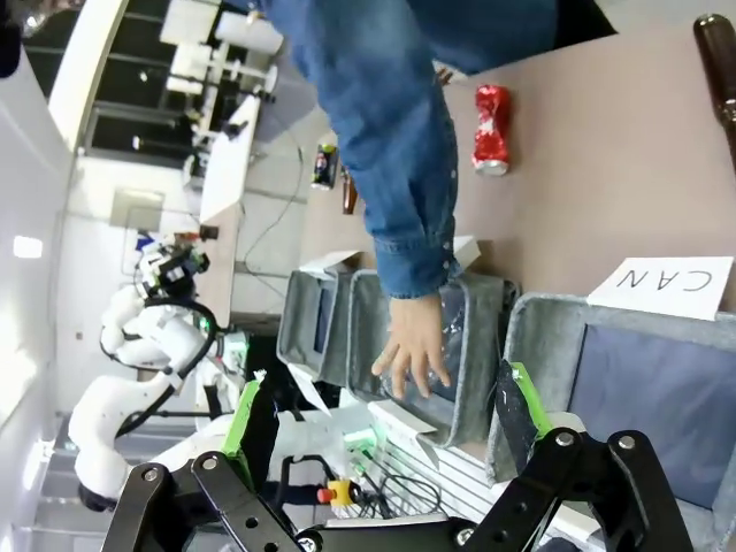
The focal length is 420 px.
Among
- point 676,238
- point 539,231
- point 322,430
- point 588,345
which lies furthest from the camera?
point 322,430

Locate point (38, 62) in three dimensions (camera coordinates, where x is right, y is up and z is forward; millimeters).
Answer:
(-3601, 2414, 3072)

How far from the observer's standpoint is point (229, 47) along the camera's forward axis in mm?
4027

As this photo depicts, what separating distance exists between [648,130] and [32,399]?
483.6 cm

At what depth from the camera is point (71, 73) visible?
336.9 cm

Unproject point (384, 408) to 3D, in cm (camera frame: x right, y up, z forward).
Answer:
(2.6, -19.4, 63.0)

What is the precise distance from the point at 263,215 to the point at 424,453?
2.41m

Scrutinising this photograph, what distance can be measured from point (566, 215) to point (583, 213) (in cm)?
2.5

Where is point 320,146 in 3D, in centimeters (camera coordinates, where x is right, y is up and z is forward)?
(-11.9, 34.3, 101.1)

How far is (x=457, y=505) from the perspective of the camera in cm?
75.9

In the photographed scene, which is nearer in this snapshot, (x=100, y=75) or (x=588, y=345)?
(x=588, y=345)

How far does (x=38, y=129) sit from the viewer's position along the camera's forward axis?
2795mm

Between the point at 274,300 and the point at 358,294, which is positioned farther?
the point at 274,300

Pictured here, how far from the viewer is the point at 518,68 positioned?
1.810ft

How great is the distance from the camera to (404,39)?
0.38m

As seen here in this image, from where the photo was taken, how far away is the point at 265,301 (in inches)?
109.86

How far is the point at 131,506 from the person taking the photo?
0.267 ft

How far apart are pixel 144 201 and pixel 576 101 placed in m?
4.98

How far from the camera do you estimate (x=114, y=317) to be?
1.70 metres

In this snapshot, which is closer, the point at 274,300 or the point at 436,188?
the point at 436,188

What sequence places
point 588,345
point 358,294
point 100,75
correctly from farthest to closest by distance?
point 100,75, point 358,294, point 588,345

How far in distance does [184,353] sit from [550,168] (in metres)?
0.88

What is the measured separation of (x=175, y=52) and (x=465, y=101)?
491.8cm
